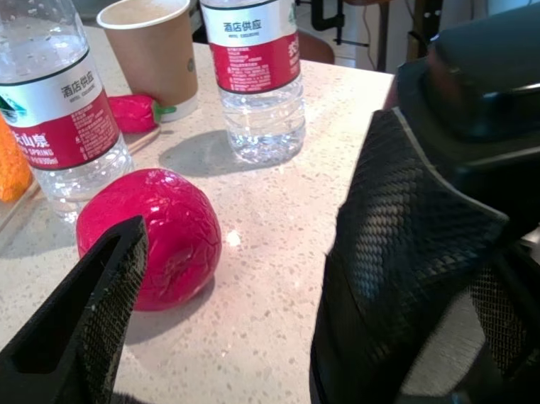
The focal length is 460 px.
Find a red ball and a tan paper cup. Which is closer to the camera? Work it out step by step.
Red ball: at (152, 193), depth ≈ 24.4 cm
Tan paper cup: at (146, 26), depth ≈ 37.0 cm
Depths: 24.4 < 37.0
Closer to the camera: red ball
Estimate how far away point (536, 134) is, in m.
0.070
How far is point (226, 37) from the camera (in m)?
0.303
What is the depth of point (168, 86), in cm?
41.5
